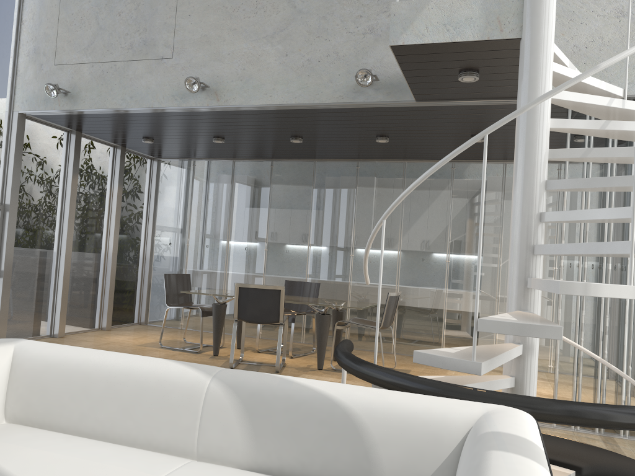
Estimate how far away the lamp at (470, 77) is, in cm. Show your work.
Opposite edges: (458, 76), (479, 76)
Physical size ≈ 15.8 cm
Size in pixels = 479 - 458 = 21 px
Focal length ≈ 550 px
Depth = focal length · physical size / size in pixels = 550 · 15.8 / 21 = 413.8 cm
